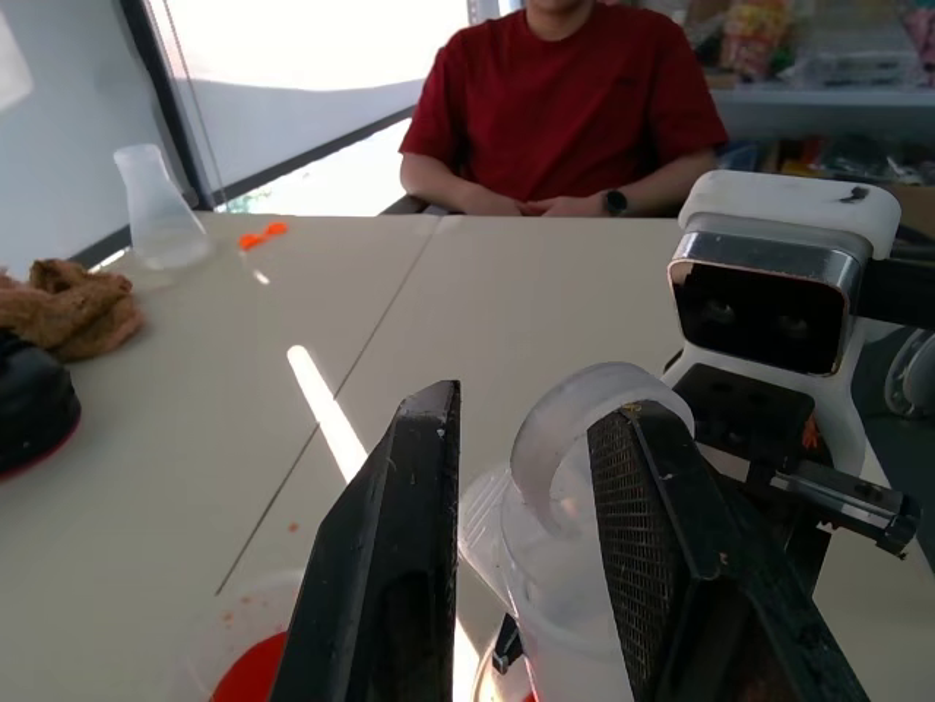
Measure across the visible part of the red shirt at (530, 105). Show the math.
Actual size ~ 52.8 cm
Edges: (412, 118), (705, 87)
Size in pixels = sqrt((705 - 412)**2 + (118 - 87)**2) = 295 px
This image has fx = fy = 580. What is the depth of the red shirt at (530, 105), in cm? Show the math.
Distance from the camera = focal length * actual size / size in pixels = 580 * 52.8 / 295 = 103.8 cm
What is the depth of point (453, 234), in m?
0.700
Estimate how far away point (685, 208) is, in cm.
14.7
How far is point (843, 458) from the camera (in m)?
0.168
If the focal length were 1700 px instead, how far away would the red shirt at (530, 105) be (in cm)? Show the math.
Distance from the camera = focal length * actual size / size in pixels = 1700 * 52.8 / 295 = 304.3 cm
